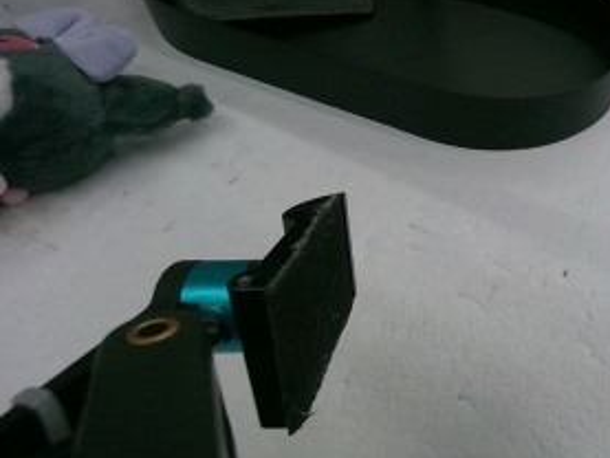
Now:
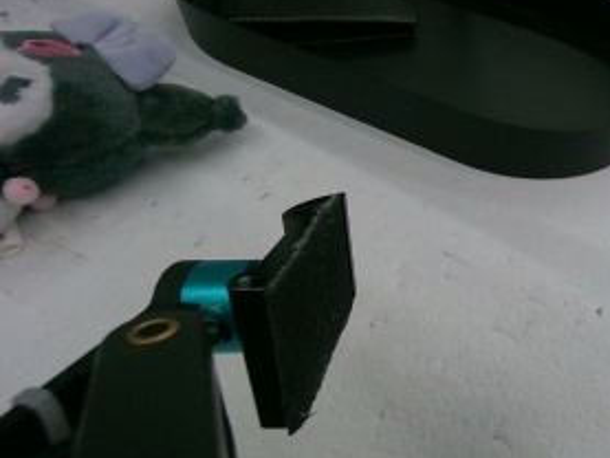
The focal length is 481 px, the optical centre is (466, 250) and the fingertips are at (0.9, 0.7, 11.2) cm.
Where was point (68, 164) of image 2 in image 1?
[33, 155]
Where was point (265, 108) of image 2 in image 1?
[231, 96]
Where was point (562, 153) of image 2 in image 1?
[529, 123]
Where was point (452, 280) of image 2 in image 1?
[418, 251]
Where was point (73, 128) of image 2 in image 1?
[34, 120]
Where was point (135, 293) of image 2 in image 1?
[106, 279]
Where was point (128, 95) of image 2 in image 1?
[90, 87]
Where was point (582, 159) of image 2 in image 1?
[549, 129]
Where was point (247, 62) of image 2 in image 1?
[212, 53]
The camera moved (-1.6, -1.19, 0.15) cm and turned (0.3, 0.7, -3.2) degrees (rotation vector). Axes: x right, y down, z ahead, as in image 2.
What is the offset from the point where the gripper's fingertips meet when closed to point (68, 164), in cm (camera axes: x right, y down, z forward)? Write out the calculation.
Match in image 1: (33, 155)
Lens distortion: small
With the camera's turn undone = (33, 155) rotated by (-0.3, -0.7, 3.2) degrees = (29, 132)
Parallax in x = 29 - 68 = -39 px
Pixels from centre = 29 - 466 = -437 px
Depth = (focal length * move right - pixels from centre * move ahead) / parallax = (481 * (-1.6) - (-437) * 0.15) / (-39) = (-769.6 - (-65.55)) / (-39) = -704.05 / (-39) = 18.1 cm
Right of the camera: about -15.2 cm
Down from the camera: about -3.3 cm
From the fingertips = (right, down, depth) - fingertips = (-15.2, -3.3, 18.1) - (0.9, 0.7, 11.2) = (-16.1, -4.0, 6.9) cm
Between the fingers? no
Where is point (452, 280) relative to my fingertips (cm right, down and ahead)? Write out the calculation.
Match in image 1: (418, 251)
Lens distortion: small
With the camera's turn undone = (418, 251) rotated by (-0.3, -0.7, 3.2) degrees = (412, 251)
Parallax in x = 412 - 452 = -40 px
Pixels from centre = 412 - 466 = -54 px
Depth = (focal length * move right - pixels from centre * move ahead) / parallax = (481 * (-1.6) - (-54) * 0.15) / (-40) = (-769.6 - (-8.1)) / (-40) = -761.5 / (-40) = 19.0 cm
Right of the camera = (x - centre x) * depth / focal length = (452 - 466) * 19.0 / 481 = -0.6 cm
Down from the camera = (y - centre y) * depth / focal length = (280 - 250) * 19.0 / 481 = 1.2 cm
From the fingertips = (right, down, depth) - fingertips = (-0.6, 1.2, 19.0) - (0.9, 0.7, 11.2) = (-1.5, 0.5, 7.8) cm
Between the fingers? no
